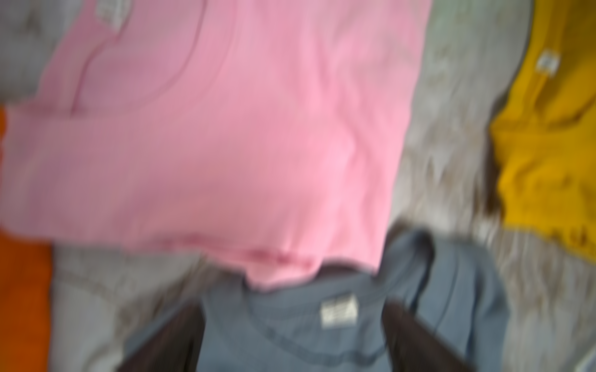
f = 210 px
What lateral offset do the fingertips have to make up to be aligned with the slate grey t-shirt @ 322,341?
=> 0.8 inches right.
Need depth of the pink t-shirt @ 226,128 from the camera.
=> Roughly 5.7 inches.
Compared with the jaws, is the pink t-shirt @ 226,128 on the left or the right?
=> Left.
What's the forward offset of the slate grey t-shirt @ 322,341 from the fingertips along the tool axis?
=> Roughly 1.3 inches.
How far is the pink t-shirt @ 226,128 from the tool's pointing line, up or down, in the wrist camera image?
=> 2.3 inches up.
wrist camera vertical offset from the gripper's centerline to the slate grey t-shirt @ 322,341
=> 3.2 inches down.
